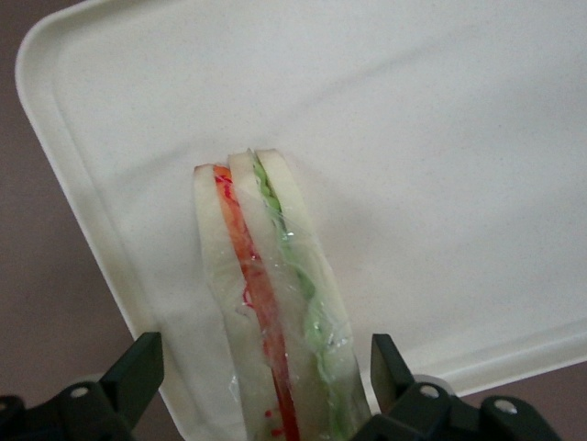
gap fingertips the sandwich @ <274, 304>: 29 millimeters.
